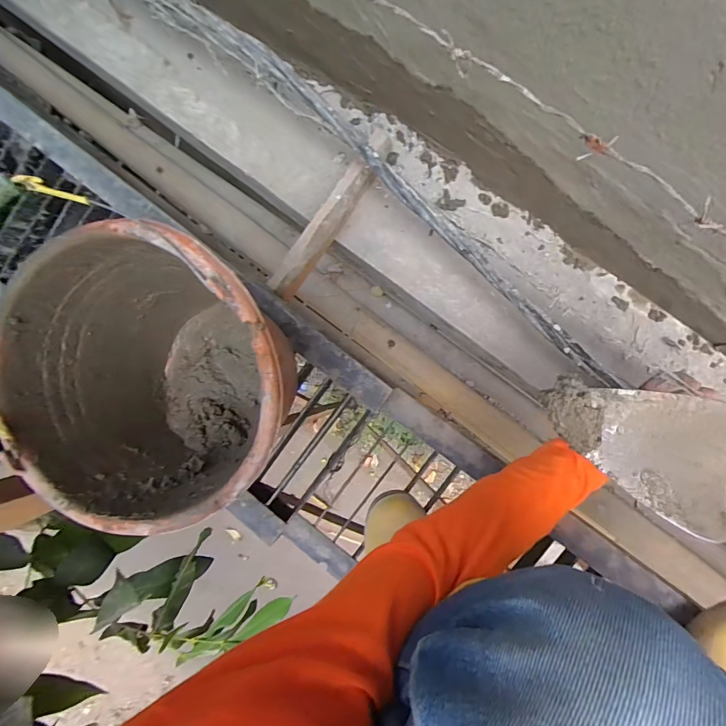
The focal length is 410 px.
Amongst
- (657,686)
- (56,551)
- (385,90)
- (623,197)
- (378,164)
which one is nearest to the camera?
(657,686)

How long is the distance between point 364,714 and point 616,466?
0.735 ft

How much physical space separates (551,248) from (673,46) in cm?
34.1

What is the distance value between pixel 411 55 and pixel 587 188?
0.858ft

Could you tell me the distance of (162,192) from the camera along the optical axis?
1045 mm

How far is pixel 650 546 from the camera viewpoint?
736 millimetres

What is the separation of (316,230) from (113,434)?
39.6 cm

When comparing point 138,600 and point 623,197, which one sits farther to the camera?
point 138,600

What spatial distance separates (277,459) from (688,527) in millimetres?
504

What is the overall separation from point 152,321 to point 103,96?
80.4 centimetres

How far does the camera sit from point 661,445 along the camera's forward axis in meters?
0.274

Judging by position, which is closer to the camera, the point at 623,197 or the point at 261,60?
the point at 623,197

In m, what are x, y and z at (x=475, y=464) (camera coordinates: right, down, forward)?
(0.150, 0.135, 0.524)

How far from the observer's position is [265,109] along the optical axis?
2.271 feet

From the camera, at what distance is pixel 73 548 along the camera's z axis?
40.27 inches

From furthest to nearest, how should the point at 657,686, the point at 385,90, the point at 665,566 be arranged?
the point at 665,566 → the point at 385,90 → the point at 657,686

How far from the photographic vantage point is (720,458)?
26.7 cm

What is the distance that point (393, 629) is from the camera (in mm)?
247

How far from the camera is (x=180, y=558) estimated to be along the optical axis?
88.9 cm

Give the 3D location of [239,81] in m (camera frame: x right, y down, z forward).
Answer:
(-0.195, -0.450, 0.682)

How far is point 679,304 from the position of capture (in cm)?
55.8

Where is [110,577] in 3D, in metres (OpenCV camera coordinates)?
(-0.473, 0.406, 0.769)

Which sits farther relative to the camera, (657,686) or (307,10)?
(307,10)
